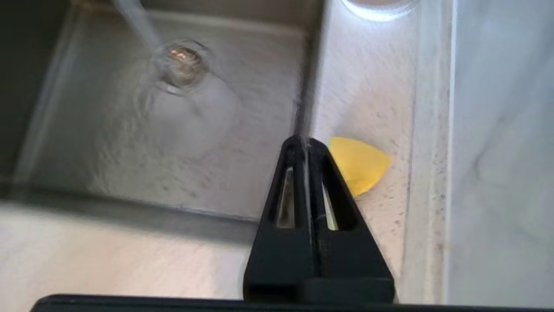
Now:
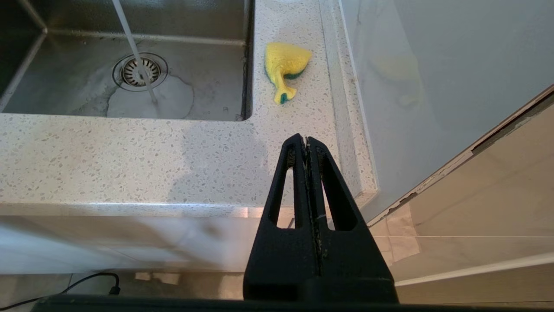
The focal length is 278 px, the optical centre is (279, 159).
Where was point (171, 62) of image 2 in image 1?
[215, 56]
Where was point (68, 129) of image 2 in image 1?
[89, 243]
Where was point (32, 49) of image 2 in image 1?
[67, 29]
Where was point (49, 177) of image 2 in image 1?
hidden
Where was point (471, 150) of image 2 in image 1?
out of view
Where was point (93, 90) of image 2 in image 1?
[130, 89]
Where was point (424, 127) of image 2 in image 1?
out of view
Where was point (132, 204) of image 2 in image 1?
out of view
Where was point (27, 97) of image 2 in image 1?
[66, 93]
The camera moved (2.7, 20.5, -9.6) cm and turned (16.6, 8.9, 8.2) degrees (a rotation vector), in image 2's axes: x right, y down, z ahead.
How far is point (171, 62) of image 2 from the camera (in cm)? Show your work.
Match in image 1: (215, 56)
Lens distortion: small
With the camera's turn undone = (215, 56) rotated by (-16.6, -8.9, -8.2) degrees = (164, 151)
Shift in y = 151 - 62 = 89 px
Pixels from centre = 151 - 159 = -8 px
Depth = (focal length * move down - pixels from centre * move ahead) / shift = (278 * 20.5 - (-8) * (-9.6)) / 89 = (5699 - 76.8) / 89 = 5622.2 / 89 = 63.2 cm
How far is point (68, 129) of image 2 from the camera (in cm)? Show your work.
Match in image 1: (89, 243)
Lens distortion: small
With the camera's turn undone = (89, 243) rotated by (-16.6, -8.9, -8.2) degrees = (-1, 405)
Shift in y = 405 - 129 = 276 px
Pixels from centre = 405 - 159 = 246 px
Depth = (focal length * move down - pixels from centre * move ahead) / shift = (278 * 20.5 - 246 * (-9.6)) / 276 = (5699 - (-2361.6)) / 276 = 8060.6 / 276 = 29.2 cm
